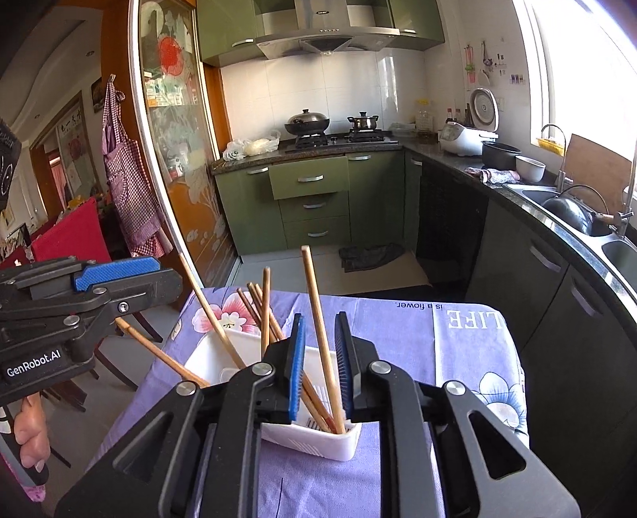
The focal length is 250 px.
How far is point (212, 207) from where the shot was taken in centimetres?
150.4

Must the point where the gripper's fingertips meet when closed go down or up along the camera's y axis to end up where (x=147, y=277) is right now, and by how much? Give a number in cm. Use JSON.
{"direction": "up", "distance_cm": 2.9}

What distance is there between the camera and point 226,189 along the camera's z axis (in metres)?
1.53

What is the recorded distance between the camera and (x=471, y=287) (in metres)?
0.87

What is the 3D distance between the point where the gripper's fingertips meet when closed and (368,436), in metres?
0.21

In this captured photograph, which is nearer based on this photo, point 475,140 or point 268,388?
point 268,388

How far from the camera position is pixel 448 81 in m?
1.25

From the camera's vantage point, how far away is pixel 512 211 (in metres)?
0.55

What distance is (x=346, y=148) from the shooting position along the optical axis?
1.39 m

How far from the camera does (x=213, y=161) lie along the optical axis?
60.63 inches

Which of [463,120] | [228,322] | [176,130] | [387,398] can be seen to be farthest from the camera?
[463,120]

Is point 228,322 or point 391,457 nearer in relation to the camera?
point 391,457

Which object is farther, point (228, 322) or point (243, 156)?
point (243, 156)

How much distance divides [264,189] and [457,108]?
1509mm

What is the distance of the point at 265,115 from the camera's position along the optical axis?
1.72 metres

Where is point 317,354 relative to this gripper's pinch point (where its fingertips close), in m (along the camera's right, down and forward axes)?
(0.000, 0.032, 0.046)

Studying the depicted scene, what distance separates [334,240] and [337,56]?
153.3 centimetres

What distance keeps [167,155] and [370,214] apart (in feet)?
4.37

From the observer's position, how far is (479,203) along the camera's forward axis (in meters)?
0.73

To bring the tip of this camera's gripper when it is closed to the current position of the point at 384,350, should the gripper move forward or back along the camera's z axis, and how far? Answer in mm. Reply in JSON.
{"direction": "forward", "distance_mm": 210}

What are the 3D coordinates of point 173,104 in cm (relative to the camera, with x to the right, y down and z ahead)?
(-79.4, -88.0, 98.0)

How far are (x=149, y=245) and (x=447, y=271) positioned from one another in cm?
155.7

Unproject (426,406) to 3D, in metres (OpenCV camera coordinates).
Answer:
(0.038, 0.049, 0.067)

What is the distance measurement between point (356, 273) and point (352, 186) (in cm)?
58.5

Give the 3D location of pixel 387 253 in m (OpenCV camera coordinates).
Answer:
(0.526, -0.072, 1.759)

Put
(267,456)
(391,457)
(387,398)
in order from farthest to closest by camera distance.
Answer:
1. (267,456)
2. (387,398)
3. (391,457)

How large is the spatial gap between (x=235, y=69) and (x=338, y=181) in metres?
1.35
